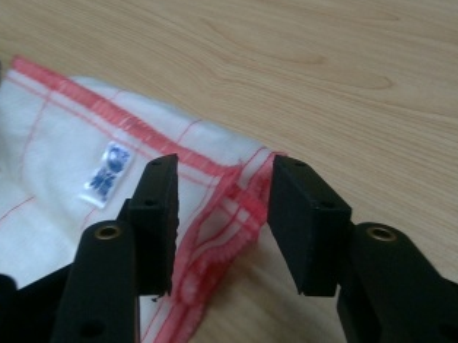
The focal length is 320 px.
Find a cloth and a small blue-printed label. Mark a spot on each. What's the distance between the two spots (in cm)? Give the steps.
Cloth: at (6, 229), depth: about 14.3 cm
Small blue-printed label: at (99, 186), depth: about 14.0 cm
Gap in the image plane: about 4.8 cm
Depth gap = 14.3 - 14.0 = 0.3 cm
Straight-line distance = sqrt(gap in the image plane^2 + depth gap^2) = sqrt(4.8^2 + 0.3^2) = 4.8 cm
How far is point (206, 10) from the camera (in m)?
0.248
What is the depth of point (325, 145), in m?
0.167
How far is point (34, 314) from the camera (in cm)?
6.2
